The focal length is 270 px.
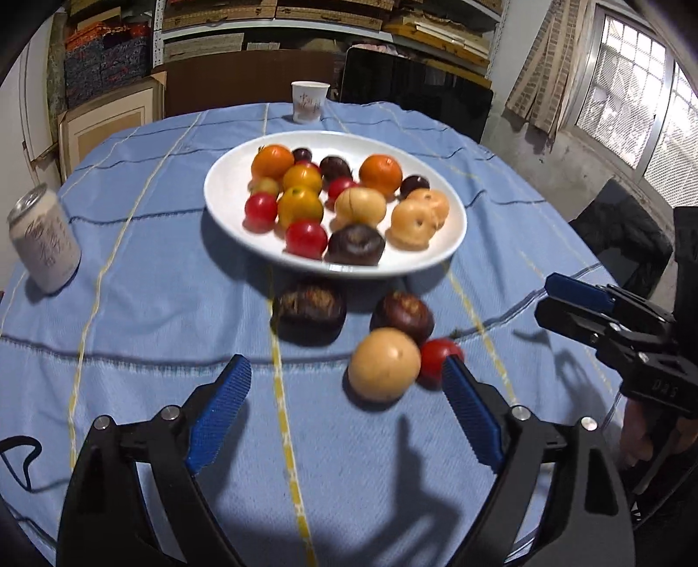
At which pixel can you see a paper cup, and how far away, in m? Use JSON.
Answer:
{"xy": [309, 101], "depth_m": 0.406}

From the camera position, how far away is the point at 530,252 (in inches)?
11.38

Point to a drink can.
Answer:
[44,238]

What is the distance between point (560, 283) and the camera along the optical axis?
15.2 centimetres

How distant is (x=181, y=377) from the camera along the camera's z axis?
0.439ft

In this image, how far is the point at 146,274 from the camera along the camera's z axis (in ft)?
0.57

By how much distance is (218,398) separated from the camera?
0.08 meters

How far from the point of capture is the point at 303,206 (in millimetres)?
194

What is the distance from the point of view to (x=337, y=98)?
3.605 feet

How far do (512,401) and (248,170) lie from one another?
325mm

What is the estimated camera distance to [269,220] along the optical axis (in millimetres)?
205

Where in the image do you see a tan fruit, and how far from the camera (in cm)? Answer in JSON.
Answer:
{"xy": [384, 364], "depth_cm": 13.3}

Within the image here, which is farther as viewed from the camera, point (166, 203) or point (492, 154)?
point (492, 154)

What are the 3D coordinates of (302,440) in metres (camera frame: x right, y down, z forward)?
(-0.023, 0.083, 0.128)

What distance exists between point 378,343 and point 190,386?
11.2 cm

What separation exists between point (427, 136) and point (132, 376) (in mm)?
644

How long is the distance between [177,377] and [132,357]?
0.04 meters

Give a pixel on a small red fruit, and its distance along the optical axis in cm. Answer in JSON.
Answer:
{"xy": [436, 356], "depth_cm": 15.0}

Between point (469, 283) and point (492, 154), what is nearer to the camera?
point (469, 283)

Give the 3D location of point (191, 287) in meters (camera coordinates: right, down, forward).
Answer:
(-0.114, 0.000, 0.177)

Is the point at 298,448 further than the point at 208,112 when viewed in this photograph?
No

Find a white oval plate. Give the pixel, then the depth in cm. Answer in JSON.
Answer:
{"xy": [227, 183], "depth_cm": 22.7}
